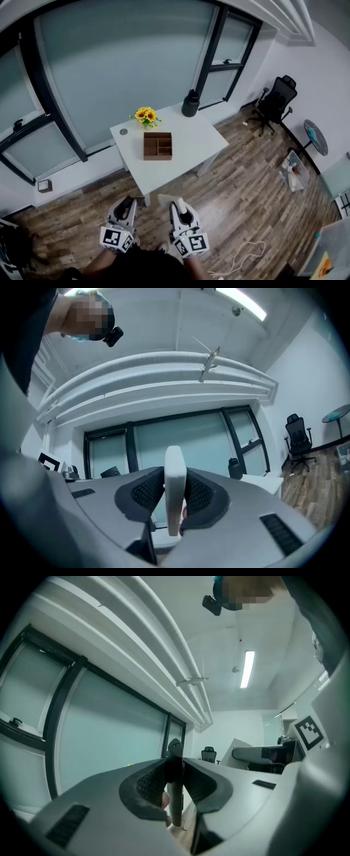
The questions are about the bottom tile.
[INFO] depth at the point at (x=241, y=667): 1.7 metres
[INFO] relative depth the point at (x=202, y=702) wrt the slim dark remote control at (x=173, y=764): 2.3 metres
[INFO] Euclidean the point at (x=156, y=718)–the slim dark remote control at (x=173, y=764): 1.5 metres
